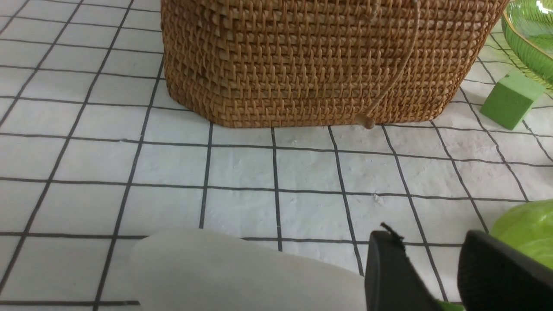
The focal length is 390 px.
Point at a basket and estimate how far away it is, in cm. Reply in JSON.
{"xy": [279, 63], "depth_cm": 26.3}
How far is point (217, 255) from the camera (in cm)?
20.5
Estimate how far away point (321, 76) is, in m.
0.278
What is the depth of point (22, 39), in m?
0.342
